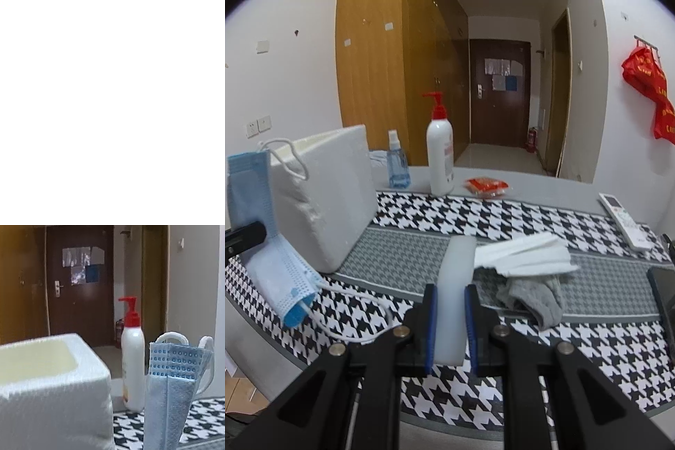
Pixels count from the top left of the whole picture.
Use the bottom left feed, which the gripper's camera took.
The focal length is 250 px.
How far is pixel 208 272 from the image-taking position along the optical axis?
1457 millimetres

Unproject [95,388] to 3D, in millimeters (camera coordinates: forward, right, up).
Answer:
(153, -11, -32)

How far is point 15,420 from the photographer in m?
0.140

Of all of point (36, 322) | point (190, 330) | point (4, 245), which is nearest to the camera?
point (4, 245)

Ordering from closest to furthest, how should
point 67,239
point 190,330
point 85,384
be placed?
point 85,384
point 190,330
point 67,239

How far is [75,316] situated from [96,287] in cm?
54.8

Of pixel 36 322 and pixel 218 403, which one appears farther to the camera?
pixel 36 322

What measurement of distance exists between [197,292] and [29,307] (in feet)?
5.051

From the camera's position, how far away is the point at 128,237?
352.8 cm

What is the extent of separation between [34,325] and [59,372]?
235.7 centimetres

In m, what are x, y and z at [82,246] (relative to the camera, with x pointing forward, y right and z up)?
(3.700, -0.497, 1.462)

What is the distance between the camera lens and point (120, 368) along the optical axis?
2.929m

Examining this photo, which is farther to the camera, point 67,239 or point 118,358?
point 67,239

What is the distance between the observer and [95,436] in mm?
160

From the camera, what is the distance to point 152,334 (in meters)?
2.951

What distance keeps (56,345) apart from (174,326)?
1.838 meters

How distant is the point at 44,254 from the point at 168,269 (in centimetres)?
226.6

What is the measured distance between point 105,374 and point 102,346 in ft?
12.712

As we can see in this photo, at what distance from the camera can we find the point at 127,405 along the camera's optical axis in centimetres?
42.4

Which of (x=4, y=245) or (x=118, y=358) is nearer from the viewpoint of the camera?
(x=4, y=245)

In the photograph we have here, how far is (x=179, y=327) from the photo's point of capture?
1.953 m

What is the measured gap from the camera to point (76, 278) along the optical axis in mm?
3785

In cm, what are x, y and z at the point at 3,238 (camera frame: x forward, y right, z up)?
(140.2, -70.1, 68.4)
